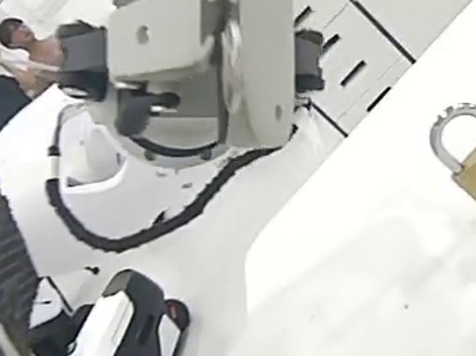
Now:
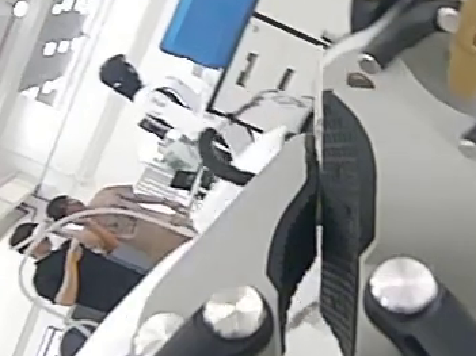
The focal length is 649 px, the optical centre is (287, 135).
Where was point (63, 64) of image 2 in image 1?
out of view
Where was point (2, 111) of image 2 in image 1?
out of view
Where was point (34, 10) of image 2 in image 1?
out of view
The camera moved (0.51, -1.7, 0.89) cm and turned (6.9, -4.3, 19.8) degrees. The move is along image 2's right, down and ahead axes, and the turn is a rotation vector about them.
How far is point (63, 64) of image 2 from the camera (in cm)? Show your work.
In image 1: out of view, so can't triangulate
Estimated depth ≈ 633.5 cm
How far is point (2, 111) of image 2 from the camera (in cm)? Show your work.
In image 1: out of view, so can't triangulate
Estimated depth ≈ 635.3 cm
